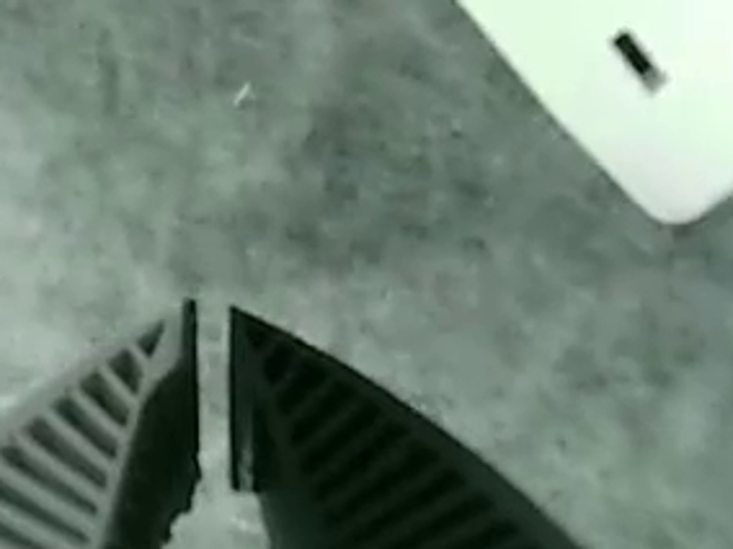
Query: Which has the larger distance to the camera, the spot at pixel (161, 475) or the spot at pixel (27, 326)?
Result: the spot at pixel (27, 326)
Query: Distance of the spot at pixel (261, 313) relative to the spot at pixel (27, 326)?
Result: 1.1 inches
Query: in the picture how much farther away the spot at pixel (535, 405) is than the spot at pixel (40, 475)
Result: 1.5 inches
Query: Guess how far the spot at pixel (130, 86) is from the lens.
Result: 5.0 inches
